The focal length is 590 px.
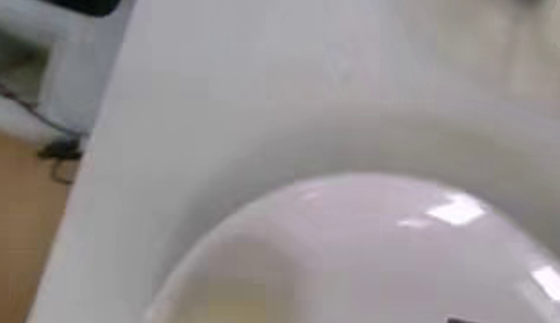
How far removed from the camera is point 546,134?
0.390 meters

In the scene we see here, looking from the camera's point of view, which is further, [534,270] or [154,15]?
[154,15]

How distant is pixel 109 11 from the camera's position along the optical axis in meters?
0.989

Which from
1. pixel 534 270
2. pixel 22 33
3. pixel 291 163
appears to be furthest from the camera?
pixel 22 33

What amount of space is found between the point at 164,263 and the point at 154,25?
6.53 inches

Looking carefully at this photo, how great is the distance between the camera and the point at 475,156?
393 mm

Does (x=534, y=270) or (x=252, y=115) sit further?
(x=252, y=115)

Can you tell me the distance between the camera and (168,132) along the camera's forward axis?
1.368 ft

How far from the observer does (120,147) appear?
41.9cm

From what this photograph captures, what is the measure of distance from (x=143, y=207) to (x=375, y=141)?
6.51 inches

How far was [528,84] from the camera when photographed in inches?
10.30

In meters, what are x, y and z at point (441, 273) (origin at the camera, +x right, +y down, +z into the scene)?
(0.106, 0.073, 0.373)

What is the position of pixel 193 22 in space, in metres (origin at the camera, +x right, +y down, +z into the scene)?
(-0.059, -0.096, 0.427)

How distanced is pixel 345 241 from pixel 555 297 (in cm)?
13.8

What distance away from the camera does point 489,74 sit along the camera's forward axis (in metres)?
0.400

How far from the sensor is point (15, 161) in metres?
1.237

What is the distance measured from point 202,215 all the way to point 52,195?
905mm

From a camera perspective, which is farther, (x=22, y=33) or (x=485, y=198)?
(x=22, y=33)

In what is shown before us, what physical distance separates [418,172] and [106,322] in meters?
0.235

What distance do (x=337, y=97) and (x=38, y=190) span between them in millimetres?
973

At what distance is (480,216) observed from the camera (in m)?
0.361

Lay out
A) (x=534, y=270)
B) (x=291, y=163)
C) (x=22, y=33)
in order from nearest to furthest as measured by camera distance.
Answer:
(x=534, y=270), (x=291, y=163), (x=22, y=33)

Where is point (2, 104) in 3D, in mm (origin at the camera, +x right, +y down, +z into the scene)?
(-456, -92, 1019)
